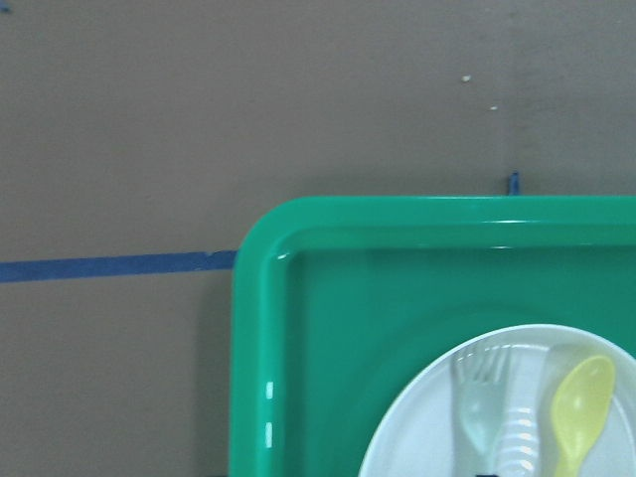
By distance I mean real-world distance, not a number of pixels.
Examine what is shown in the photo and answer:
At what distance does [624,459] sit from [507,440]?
0.236 feet

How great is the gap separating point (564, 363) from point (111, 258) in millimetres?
246

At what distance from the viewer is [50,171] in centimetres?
22.7

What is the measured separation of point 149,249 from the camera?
0.232 meters

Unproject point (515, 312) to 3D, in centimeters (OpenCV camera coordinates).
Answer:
(11.0, 4.0, 25.6)

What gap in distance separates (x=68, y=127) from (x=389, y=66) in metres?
0.168

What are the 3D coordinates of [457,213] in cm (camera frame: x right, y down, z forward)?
(6.7, -1.3, 22.0)

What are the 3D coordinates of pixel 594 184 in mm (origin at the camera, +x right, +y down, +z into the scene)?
(160, -33, 266)

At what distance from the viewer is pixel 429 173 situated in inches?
9.96

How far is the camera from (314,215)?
0.211m

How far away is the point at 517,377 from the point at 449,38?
190mm

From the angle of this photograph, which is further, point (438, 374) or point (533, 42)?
point (533, 42)

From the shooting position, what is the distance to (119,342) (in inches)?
9.03

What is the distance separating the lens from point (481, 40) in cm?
25.8

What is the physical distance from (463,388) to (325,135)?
152mm

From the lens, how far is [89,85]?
0.230 metres

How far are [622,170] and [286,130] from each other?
7.76 inches

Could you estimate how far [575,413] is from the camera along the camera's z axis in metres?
0.246

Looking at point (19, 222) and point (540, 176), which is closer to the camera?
point (19, 222)

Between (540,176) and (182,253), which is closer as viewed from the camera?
(182,253)

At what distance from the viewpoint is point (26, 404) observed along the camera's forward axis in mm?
224
